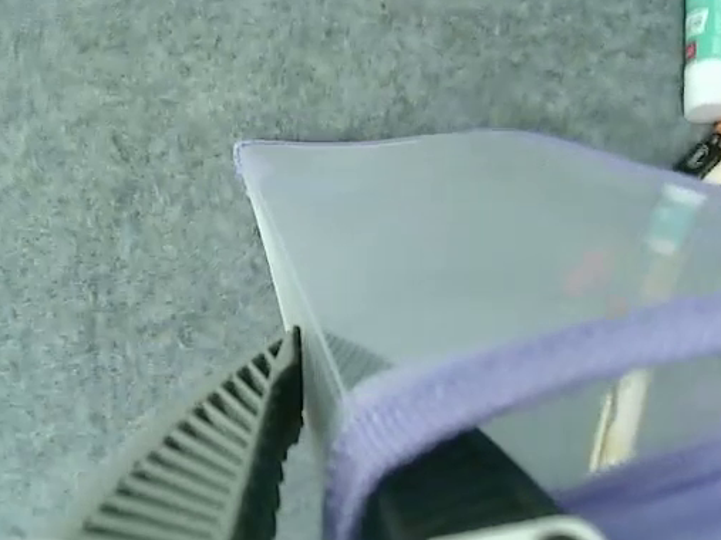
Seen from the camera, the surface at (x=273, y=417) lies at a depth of 10.4 centimeters.
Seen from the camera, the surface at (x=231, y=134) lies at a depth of 29.6 centimeters.
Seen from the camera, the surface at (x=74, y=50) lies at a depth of 30.3 centimeters.
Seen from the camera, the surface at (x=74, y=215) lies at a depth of 28.7 centimeters.
